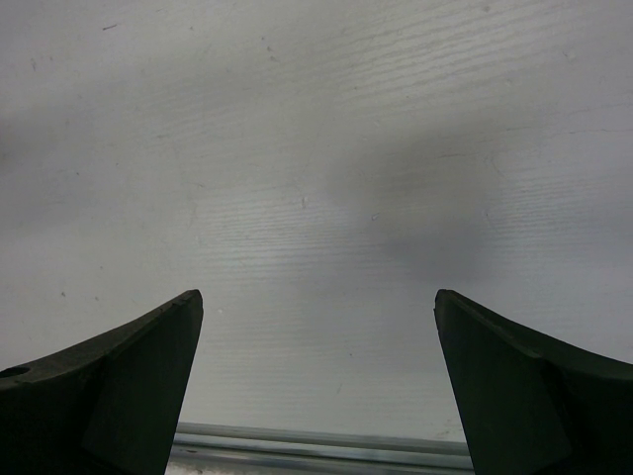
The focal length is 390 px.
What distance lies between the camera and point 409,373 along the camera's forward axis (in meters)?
0.217

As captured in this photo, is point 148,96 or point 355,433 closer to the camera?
point 148,96

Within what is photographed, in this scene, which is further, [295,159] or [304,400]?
[304,400]

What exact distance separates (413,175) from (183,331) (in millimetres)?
121

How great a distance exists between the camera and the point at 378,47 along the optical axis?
0.559ft

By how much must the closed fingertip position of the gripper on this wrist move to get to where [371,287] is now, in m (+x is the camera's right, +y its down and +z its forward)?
(0.026, 0.005, 0.059)

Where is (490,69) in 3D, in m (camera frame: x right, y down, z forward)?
(0.069, -0.072, 0.160)

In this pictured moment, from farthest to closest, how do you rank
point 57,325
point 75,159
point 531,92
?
point 57,325 > point 75,159 > point 531,92

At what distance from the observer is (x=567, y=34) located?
14.8cm

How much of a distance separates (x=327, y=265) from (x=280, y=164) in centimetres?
5.9

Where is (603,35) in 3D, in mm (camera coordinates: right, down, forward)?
(106, -79, 145)

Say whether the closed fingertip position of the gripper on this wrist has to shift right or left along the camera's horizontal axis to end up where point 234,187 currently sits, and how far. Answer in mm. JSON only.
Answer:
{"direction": "left", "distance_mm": 48}

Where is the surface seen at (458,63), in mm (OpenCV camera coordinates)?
(56, -76, 163)

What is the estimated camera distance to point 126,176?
0.235m

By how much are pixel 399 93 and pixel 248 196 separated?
0.094 m

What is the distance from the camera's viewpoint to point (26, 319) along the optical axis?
0.312 m

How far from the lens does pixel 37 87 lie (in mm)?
235

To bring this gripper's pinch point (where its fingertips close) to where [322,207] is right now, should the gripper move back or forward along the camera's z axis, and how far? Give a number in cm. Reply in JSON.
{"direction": "forward", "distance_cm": 5.3}

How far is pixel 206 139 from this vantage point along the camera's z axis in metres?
0.210

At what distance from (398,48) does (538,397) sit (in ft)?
0.482

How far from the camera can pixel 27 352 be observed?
326 mm

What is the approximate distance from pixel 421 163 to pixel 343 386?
13.9cm

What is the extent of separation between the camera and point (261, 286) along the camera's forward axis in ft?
0.753

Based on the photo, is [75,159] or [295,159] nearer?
[295,159]

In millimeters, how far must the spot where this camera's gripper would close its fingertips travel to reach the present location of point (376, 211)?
62

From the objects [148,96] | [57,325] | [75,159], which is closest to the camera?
[148,96]

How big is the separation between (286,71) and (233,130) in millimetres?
41
